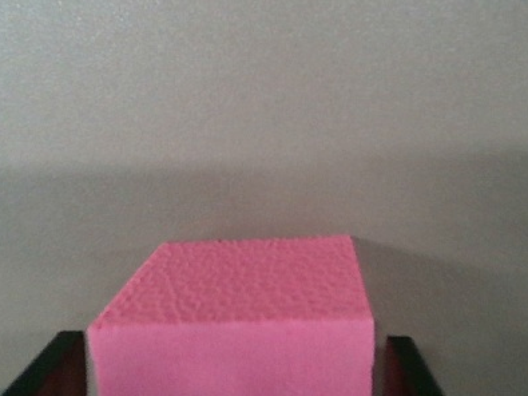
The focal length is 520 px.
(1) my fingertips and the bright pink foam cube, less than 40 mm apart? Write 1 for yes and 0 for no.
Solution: 0
